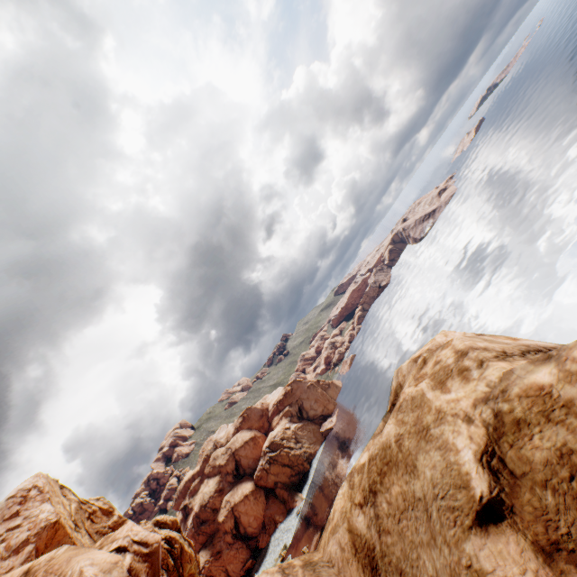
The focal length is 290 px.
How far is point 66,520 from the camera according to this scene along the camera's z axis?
29766 millimetres

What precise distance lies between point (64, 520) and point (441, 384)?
133ft

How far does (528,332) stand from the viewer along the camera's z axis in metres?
43.5

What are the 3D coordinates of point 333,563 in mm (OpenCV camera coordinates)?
(569, 3509, 3676)

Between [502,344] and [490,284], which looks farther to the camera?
[490,284]

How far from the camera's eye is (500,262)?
6275 cm

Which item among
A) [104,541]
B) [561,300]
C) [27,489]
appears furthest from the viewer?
[561,300]

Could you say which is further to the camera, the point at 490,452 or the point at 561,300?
the point at 561,300

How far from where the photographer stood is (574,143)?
6419cm

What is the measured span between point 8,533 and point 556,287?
237 ft

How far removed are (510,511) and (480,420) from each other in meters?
0.67

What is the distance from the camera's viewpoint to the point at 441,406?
3.08 meters

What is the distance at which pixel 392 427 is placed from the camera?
12.7 ft

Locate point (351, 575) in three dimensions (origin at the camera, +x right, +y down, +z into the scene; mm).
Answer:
(738, 3381, 3396)

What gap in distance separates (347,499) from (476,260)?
85533 millimetres

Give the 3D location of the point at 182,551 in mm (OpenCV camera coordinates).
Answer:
(-13953, 34616, 38000)

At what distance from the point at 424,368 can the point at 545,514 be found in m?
2.27

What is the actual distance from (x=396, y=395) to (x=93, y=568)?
24.3 feet

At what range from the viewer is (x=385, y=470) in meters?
3.67

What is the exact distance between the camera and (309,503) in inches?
3098

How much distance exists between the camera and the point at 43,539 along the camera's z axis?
26.4 metres

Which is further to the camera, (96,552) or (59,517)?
(59,517)

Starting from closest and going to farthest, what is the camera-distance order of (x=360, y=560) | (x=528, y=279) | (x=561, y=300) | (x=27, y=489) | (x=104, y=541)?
(x=360, y=560) → (x=104, y=541) → (x=27, y=489) → (x=561, y=300) → (x=528, y=279)
